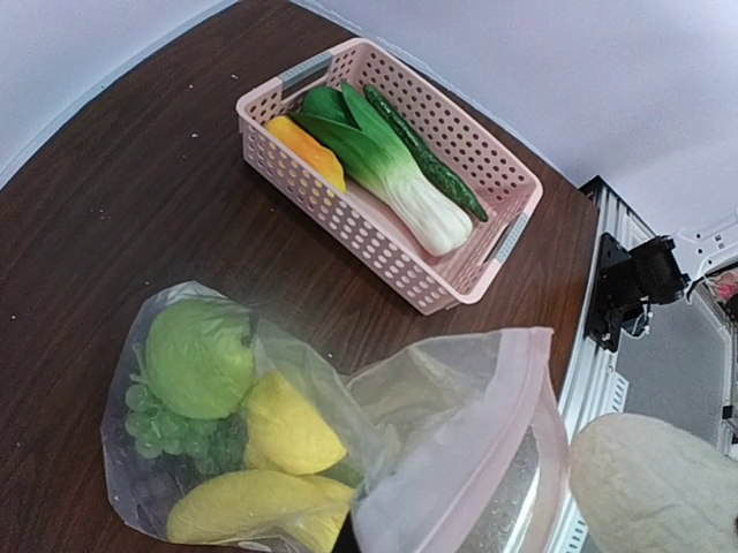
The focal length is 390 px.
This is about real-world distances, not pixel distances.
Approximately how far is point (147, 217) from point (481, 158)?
38.7 cm

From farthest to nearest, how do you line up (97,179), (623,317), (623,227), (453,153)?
(623,227) → (623,317) → (453,153) → (97,179)

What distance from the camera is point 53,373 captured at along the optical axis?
26.7cm

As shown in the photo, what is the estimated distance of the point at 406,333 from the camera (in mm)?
399

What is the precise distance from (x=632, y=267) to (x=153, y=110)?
0.66m

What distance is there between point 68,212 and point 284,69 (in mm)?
331

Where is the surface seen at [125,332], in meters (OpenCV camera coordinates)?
(-0.234, 0.041, 0.304)

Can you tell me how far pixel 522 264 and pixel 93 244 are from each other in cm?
50.5

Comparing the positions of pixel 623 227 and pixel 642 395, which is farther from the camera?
pixel 623 227

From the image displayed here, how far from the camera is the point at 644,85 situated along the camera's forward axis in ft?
1.45

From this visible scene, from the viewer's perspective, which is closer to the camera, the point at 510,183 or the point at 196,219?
the point at 196,219

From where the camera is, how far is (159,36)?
0.42 meters

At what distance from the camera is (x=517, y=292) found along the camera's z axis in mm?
468

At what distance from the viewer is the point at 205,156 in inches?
15.20

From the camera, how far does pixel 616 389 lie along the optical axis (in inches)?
18.77

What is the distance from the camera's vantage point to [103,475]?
257 mm

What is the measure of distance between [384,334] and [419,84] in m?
0.30

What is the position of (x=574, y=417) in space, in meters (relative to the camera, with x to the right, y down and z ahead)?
(0.252, 0.166, 0.438)

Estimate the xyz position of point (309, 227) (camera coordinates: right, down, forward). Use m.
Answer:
(-0.073, -0.064, 0.401)

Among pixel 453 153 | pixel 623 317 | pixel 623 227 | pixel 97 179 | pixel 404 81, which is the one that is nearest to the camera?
pixel 97 179

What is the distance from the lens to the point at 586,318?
1.622 feet

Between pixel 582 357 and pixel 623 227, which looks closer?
pixel 582 357

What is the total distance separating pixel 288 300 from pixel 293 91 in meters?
0.23
